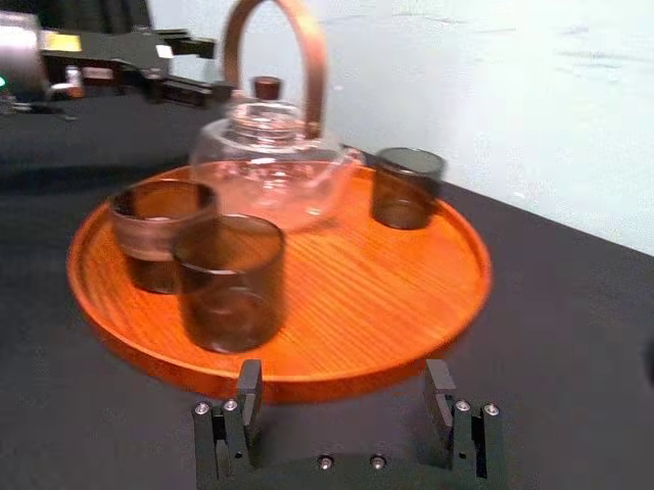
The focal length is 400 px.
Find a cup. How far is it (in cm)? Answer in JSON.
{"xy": [228, 255], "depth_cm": 26.0}
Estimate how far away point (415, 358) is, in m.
0.229
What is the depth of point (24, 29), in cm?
30.5
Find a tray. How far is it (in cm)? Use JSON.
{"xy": [380, 296], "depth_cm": 29.5}
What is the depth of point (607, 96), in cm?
38.4
